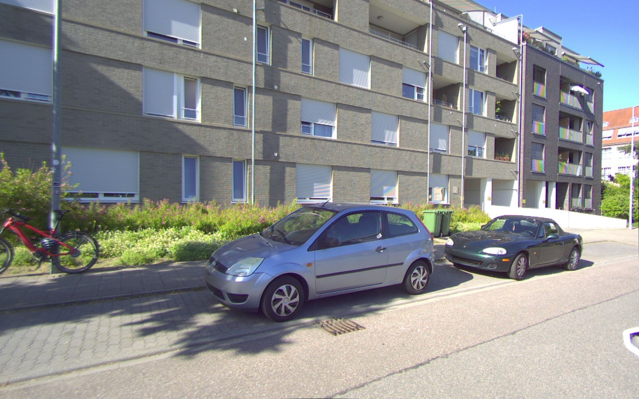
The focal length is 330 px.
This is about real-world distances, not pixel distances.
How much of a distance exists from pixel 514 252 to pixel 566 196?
94.2ft

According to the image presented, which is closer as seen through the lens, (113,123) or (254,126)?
(113,123)

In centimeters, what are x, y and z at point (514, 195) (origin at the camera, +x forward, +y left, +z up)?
(2550, -1496, 48)

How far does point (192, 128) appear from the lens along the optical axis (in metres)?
13.1

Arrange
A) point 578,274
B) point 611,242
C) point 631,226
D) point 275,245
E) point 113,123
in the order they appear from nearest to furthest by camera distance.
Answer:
point 275,245 < point 578,274 < point 113,123 < point 611,242 < point 631,226

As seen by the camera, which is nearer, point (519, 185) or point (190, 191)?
point (190, 191)

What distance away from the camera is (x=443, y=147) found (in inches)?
840

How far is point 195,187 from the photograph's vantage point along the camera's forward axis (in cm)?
1344

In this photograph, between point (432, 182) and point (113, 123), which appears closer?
point (113, 123)

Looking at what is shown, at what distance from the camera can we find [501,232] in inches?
293

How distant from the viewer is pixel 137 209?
10457 mm

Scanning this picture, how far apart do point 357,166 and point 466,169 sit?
30.3 feet

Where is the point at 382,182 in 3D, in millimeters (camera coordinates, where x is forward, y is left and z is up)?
(18585, -3438, 1089)

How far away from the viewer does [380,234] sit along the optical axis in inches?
199

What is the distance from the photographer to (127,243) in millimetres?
7968

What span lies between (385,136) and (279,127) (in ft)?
21.9

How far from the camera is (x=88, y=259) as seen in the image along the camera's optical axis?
601cm

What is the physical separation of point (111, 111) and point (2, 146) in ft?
10.5

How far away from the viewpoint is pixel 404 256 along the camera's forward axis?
5337mm

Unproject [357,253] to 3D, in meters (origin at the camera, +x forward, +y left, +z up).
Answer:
(4.76, -0.52, -0.73)

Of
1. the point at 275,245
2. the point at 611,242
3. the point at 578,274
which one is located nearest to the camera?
the point at 275,245

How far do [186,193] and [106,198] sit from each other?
2744 millimetres

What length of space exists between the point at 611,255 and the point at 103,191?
54.7 feet
